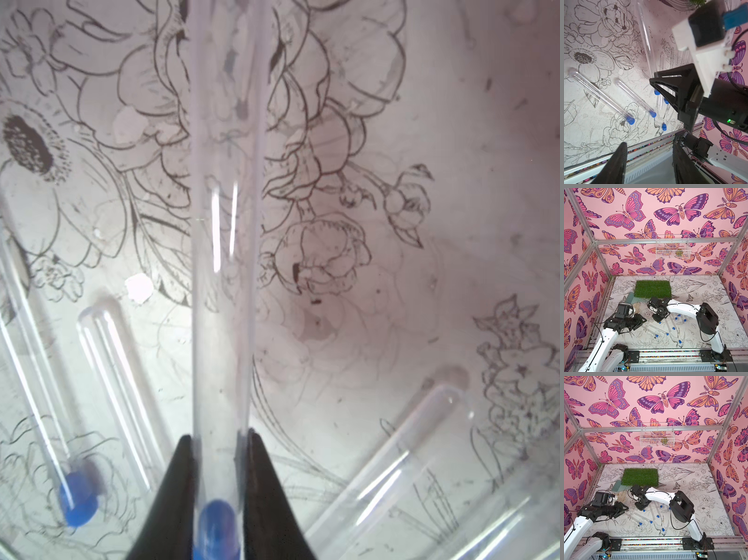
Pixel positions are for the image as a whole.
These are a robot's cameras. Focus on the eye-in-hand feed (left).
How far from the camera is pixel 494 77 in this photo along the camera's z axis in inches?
4.08

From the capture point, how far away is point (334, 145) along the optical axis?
0.107m

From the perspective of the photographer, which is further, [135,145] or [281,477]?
[281,477]

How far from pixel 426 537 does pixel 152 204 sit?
17.5cm

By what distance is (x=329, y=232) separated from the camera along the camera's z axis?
0.378 ft

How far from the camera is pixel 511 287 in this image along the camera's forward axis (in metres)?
0.122

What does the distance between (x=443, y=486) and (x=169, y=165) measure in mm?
161

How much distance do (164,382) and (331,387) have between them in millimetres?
70

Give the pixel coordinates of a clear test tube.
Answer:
(221, 243)

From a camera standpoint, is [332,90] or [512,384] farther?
[512,384]

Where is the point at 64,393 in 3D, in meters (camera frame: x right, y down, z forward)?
(-0.102, 0.050, 0.134)

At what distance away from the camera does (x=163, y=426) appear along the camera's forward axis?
13.9cm

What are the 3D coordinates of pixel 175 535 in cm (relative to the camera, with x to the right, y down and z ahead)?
(-2.0, 4.6, 5.9)

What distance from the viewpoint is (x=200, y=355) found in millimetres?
127

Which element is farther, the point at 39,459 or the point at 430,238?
the point at 39,459

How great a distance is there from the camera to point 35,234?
0.369 feet

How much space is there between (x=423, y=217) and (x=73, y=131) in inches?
4.94

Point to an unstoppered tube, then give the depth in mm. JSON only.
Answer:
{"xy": [404, 436], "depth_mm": 138}

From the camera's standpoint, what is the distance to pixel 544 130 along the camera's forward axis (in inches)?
4.27
